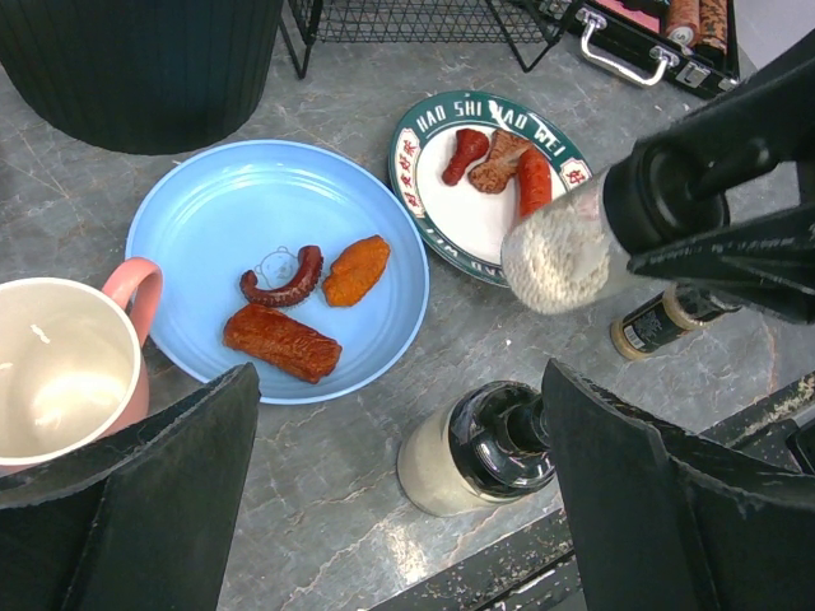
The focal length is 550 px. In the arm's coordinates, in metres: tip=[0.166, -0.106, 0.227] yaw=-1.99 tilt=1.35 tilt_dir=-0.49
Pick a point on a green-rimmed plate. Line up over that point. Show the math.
Green-rimmed plate: pixel (465, 217)
Going straight down, the gripper lands at: (299, 491)
Error right in the picture: about 0.117 m
Error up in the picture: about 0.223 m
Picture right, in the arm's axes = (cos(yaw), sin(yaw)) = (cos(-1.99), sin(-1.99)) = (-0.407, -0.913)
Picture up, in the arm's axes = (-sin(yaw), cos(yaw)) = (0.913, -0.407)
Move = error right * picture right + error up * picture up = 0.117 * (-0.407, -0.913) + 0.223 * (0.913, -0.407) = (0.156, -0.198) m
Target = tip + move = (0.166, -0.106) + (0.156, -0.198) = (0.322, -0.304) m
Distance to move = sqrt(0.156^2 + (-0.198)^2) = 0.252 m
Lined up before the move (within 0.02 m)? 0.252 >= 0.02, so no
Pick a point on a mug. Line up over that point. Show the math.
Mug: pixel (29, 376)
Going straight down, the gripper lands at: (299, 491)
Error right in the picture: about -0.148 m
Error up in the picture: about 0.045 m
Picture right, in the arm's axes = (cos(yaw), sin(yaw)) = (cos(-1.99), sin(-1.99)) = (-0.407, -0.913)
Picture up, in the arm's axes = (-sin(yaw), cos(yaw)) = (0.913, -0.407)
Move = error right * picture right + error up * picture up = -0.148 * (-0.407, -0.913) + 0.045 * (0.913, -0.407) = (0.101, 0.117) m
Target = tip + move = (0.166, -0.106) + (0.101, 0.117) = (0.267, 0.011) m
Distance to move = sqrt(0.101^2 + 0.117^2) = 0.155 m
Lined up before the move (within 0.02 m)? 0.155 >= 0.02, so no
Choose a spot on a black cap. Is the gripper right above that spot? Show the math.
Black cap: pixel (656, 215)
Going straight down, the gripper lands at: (299, 491)
Error right in the picture: about 0.125 m
Error up in the picture: about 0.094 m
Picture right, in the arm's axes = (cos(yaw), sin(yaw)) = (cos(-1.99), sin(-1.99)) = (-0.407, -0.913)
Picture up, in the arm's axes = (-sin(yaw), cos(yaw)) = (0.913, -0.407)
Move = error right * picture right + error up * picture up = 0.125 * (-0.407, -0.913) + 0.094 * (0.913, -0.407) = (0.035, -0.152) m
Target = tip + move = (0.166, -0.106) + (0.035, -0.152) = (0.201, -0.258) m
Distance to move = sqrt(0.035^2 + (-0.152)^2) = 0.156 m
Lined up (within 0.02 m)? 0.156 >= 0.02, so no
